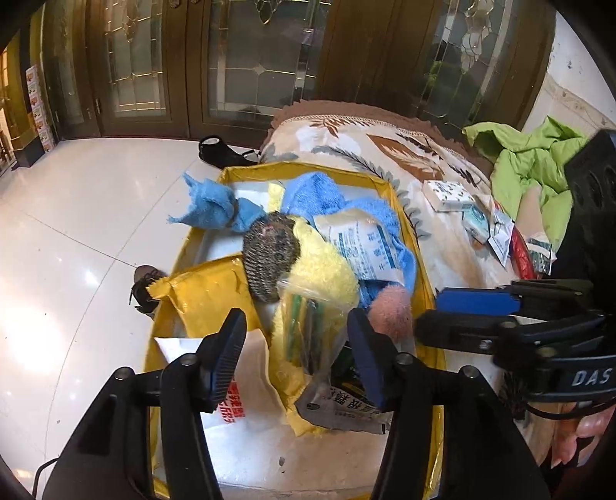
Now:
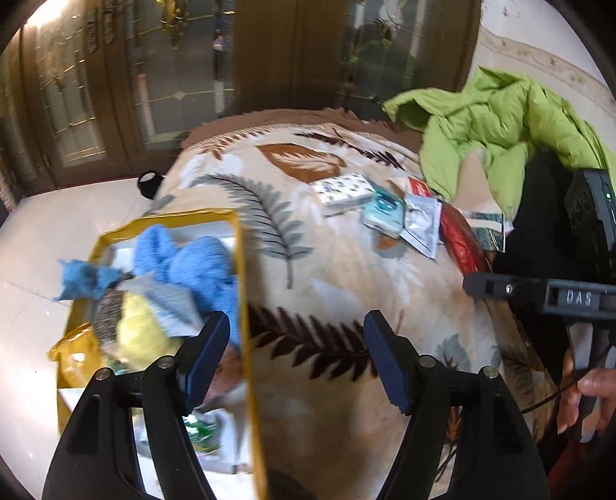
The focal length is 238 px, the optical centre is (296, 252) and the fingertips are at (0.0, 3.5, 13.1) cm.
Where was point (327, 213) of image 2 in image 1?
[438, 209]
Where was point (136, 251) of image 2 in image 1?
[295, 191]
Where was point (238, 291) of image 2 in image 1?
[410, 251]
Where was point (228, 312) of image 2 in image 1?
[402, 268]
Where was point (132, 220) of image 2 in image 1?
[274, 163]
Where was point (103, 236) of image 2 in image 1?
[231, 170]
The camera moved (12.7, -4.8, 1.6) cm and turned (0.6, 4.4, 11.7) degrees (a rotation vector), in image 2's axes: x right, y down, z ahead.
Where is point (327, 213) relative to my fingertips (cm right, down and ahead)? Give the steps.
In image 1: (438, 209)
Lens distortion: too large to triangulate
Depth: about 29.2 cm
Right of the camera: about 3.9 cm
Down from the camera: about -4.9 cm
Offset = (right, down, depth) - fingertips = (3.9, -4.9, 29.2) - (0.0, 3.5, 13.1) = (3.9, -8.4, 16.1) cm
If I closed now, would that point be between the fingertips? no
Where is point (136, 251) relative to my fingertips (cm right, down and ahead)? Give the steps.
In image 1: (295, 191)
Lens distortion: too large to triangulate
Depth: about 19.3 cm
Right of the camera: about -15.6 cm
Down from the camera: about -0.1 cm
Offset = (right, down, depth) - fingertips = (-15.6, -0.1, 19.3) - (0.0, 3.5, 13.1) = (-15.6, -3.6, 6.2) cm
If I closed now, would that point be between the fingertips? no
